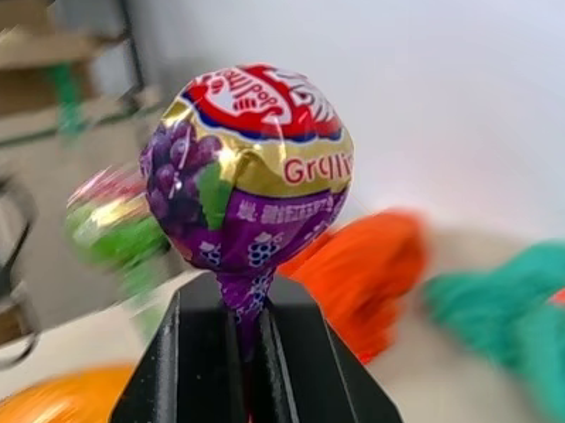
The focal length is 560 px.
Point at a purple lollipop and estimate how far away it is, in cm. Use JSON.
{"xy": [249, 169], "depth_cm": 7.0}
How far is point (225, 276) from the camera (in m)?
0.079
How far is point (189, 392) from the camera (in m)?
0.066
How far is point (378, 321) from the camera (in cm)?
55.8
